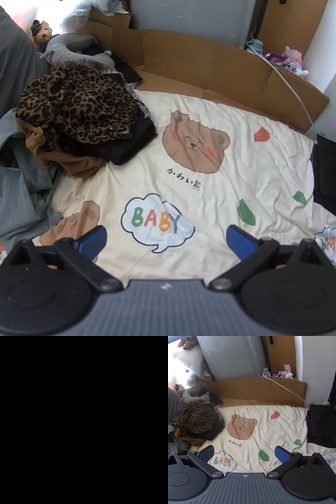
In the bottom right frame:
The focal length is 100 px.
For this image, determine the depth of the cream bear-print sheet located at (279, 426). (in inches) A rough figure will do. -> ~23 inches
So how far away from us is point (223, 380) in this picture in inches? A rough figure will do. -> ~30 inches
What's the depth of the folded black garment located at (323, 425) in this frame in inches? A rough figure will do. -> ~18 inches
